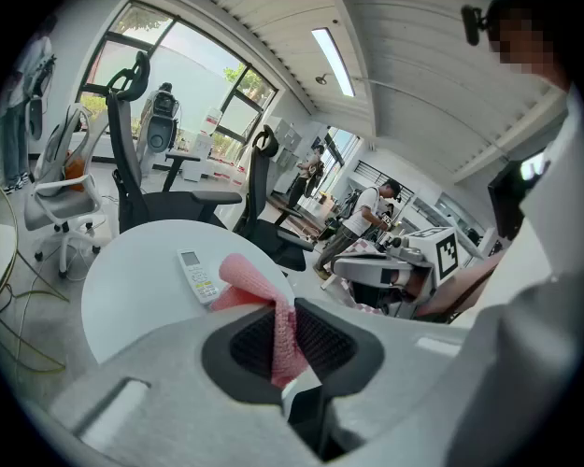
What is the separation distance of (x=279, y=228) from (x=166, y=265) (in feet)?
3.355

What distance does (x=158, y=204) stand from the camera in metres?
0.627

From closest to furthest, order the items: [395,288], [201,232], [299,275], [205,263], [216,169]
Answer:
[395,288]
[205,263]
[201,232]
[299,275]
[216,169]

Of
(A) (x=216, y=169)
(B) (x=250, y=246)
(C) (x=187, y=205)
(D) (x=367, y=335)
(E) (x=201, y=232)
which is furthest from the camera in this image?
(A) (x=216, y=169)

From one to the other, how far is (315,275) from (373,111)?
2.839 metres

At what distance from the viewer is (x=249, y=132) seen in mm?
2734

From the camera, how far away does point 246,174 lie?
9.222 feet

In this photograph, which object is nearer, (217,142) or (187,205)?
(187,205)

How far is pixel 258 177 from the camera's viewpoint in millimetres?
749

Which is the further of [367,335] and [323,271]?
[323,271]

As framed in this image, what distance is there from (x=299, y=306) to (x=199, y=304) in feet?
0.836

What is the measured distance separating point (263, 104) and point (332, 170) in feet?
9.376

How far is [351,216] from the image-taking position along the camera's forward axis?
4.950ft

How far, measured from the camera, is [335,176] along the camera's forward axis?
14.515ft

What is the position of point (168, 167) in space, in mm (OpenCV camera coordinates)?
(-2095, -1125, 1801)

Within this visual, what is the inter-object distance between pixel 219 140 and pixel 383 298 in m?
3.463

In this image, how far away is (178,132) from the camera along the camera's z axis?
175.8 centimetres

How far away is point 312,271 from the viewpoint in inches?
72.23

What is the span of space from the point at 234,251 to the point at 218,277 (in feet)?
0.381

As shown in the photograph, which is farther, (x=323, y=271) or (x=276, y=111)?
(x=276, y=111)

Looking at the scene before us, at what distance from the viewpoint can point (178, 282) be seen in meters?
0.243

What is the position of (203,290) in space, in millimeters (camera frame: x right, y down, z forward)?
(-194, 127, 266)

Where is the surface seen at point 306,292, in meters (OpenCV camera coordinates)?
(0.162, 0.641, 1.453)
